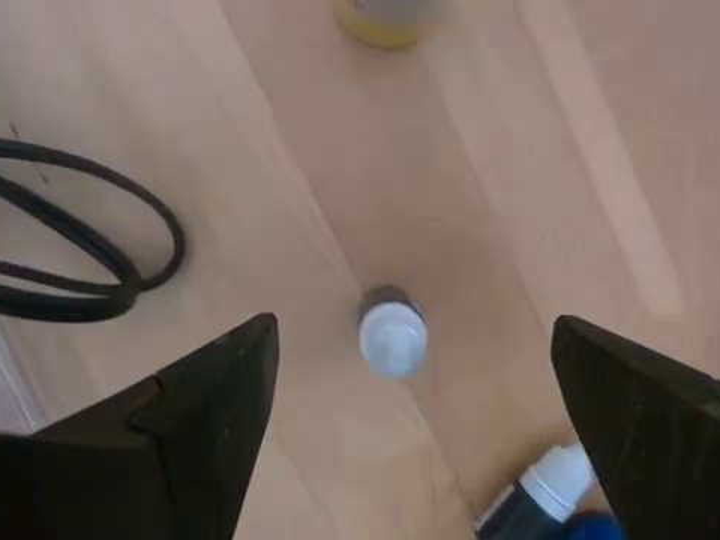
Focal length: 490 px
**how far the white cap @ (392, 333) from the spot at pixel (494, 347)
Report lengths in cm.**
approx. 4.7 centimetres

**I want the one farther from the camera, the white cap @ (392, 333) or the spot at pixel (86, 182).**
the spot at pixel (86, 182)

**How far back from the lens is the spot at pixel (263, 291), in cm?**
approx. 15.4 centimetres

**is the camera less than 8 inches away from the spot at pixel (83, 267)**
yep

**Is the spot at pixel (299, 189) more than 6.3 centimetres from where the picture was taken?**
yep

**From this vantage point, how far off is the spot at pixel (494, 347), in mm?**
approx. 155 millimetres

